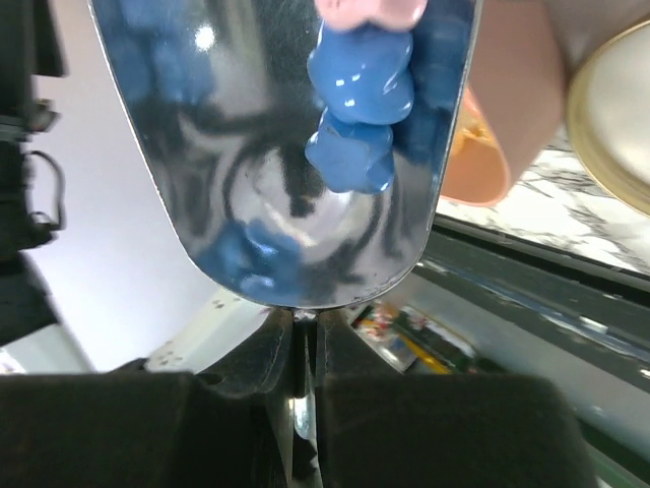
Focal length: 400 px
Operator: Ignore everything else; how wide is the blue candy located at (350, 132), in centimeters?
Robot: Probably around 2.1 centimeters.
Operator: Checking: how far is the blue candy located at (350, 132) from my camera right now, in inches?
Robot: Approximately 3.5 inches.
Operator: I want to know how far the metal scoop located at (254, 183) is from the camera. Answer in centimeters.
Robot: About 9.8 centimeters.
